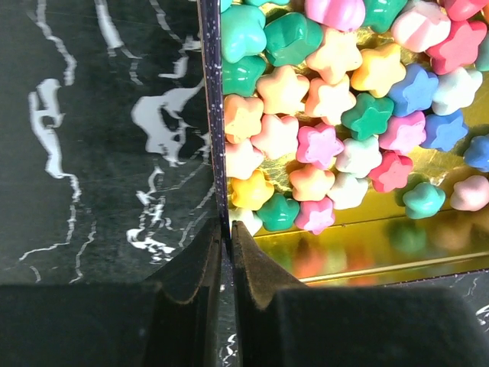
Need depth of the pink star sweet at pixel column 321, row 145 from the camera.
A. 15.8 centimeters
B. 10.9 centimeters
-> A. 15.8 centimeters
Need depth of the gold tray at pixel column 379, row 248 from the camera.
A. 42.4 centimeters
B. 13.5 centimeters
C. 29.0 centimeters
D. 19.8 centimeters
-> D. 19.8 centimeters
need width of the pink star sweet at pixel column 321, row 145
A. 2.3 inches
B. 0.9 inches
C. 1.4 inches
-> B. 0.9 inches
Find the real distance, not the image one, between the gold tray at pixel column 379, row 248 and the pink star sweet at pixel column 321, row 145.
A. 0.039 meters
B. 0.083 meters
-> B. 0.083 meters
